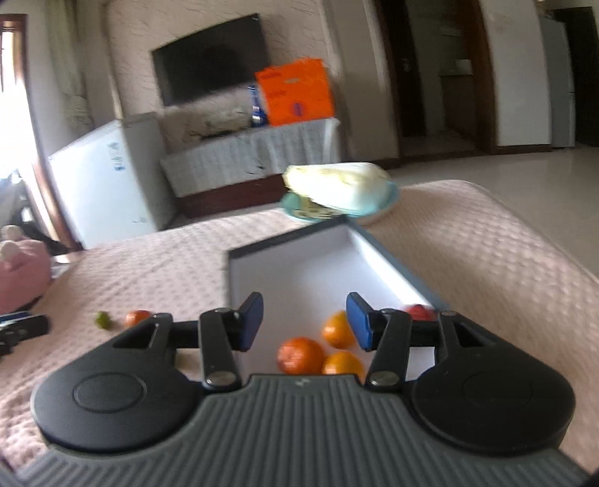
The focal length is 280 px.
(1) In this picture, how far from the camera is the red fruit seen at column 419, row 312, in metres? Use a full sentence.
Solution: From where the picture was taken, the red fruit seen at column 419, row 312 is about 0.209 metres away.
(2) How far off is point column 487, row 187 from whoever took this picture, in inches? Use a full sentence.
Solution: Point column 487, row 187 is at a depth of 63.2 inches.
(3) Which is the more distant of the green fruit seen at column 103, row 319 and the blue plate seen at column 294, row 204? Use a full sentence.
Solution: Of the green fruit seen at column 103, row 319 and the blue plate seen at column 294, row 204, the one with the larger depth is the blue plate.
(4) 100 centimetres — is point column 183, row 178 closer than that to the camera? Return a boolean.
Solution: false
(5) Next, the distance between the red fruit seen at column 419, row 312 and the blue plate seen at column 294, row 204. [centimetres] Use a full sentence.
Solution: A string stretched from the red fruit seen at column 419, row 312 to the blue plate seen at column 294, row 204 would measure 34.0 centimetres.
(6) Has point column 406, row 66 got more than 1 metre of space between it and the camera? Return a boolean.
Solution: true
